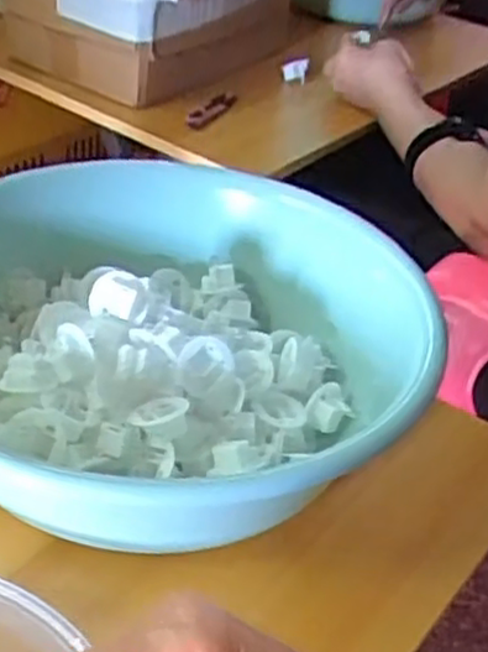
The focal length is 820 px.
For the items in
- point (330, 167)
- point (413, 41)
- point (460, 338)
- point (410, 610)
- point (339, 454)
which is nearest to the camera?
point (339, 454)

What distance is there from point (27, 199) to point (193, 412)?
192mm

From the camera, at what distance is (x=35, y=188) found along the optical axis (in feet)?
1.795

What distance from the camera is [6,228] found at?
0.535 m

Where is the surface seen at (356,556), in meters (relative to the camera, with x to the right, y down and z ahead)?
(0.061, 0.124, 0.437)

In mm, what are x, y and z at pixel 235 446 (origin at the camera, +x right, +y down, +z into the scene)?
(-5, 64, 431)

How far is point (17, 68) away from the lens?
932 millimetres

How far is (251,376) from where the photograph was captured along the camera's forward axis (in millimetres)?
482

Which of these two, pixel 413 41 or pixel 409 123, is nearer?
pixel 409 123

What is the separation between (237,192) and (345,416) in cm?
17.3

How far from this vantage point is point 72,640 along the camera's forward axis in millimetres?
325

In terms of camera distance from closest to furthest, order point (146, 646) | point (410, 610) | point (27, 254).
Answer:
point (146, 646), point (410, 610), point (27, 254)

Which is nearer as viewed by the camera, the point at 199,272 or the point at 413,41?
the point at 199,272

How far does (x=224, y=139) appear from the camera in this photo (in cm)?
86.0

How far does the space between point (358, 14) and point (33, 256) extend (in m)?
0.771

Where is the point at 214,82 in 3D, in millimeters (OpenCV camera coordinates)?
(-36, -260, 975)

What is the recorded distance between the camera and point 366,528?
453mm

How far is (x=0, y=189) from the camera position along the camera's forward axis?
0.534 meters

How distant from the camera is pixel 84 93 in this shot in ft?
2.980

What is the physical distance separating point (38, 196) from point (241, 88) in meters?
0.454

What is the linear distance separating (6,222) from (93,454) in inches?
7.40

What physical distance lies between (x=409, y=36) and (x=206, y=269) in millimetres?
664

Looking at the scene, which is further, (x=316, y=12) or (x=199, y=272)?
(x=316, y=12)
